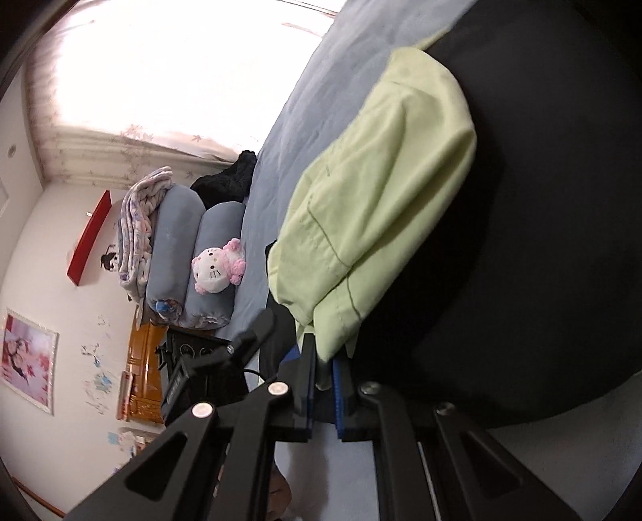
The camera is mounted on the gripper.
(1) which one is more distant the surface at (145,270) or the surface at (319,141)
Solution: the surface at (145,270)
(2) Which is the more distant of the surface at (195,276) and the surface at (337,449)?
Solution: the surface at (195,276)
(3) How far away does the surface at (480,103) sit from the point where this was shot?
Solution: 4.2 in
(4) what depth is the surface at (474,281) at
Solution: 3.9 in
